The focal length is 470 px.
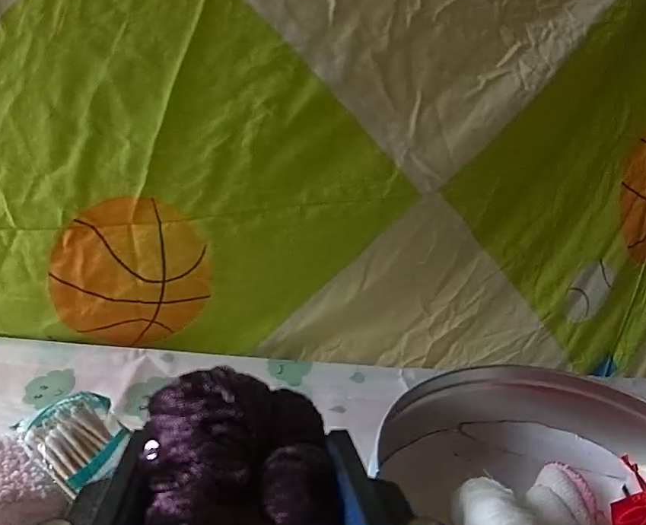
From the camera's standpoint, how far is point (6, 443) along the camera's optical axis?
0.208 meters

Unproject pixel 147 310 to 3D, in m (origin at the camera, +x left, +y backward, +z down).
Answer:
(0.154, -0.389, 0.041)

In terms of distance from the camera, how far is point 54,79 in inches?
12.06

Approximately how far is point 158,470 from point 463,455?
0.272m

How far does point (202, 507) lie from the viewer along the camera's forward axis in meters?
0.079

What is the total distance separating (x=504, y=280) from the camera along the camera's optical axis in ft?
1.450

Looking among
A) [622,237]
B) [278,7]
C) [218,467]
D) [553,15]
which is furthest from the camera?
[622,237]

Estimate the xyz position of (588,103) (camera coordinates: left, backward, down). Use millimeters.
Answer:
(-269, -391, -164)

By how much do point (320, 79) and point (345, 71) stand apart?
0.021m

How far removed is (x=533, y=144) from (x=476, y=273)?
137 millimetres

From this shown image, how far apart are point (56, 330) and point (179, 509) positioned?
1.240ft

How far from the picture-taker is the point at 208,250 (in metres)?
0.373

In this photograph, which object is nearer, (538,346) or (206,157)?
(206,157)

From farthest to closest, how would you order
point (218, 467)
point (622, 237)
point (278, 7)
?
point (622, 237)
point (278, 7)
point (218, 467)

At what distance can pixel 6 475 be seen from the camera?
18.5 centimetres

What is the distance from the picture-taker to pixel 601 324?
46.0 centimetres

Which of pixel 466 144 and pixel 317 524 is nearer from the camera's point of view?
pixel 317 524

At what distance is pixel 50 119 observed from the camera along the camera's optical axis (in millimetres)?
315

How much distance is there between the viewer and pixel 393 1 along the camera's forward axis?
331mm

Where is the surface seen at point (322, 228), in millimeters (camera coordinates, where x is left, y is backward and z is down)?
(0, -385, -28)

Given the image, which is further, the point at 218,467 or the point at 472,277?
the point at 472,277

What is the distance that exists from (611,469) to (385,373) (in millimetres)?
229

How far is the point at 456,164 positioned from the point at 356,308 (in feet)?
0.522
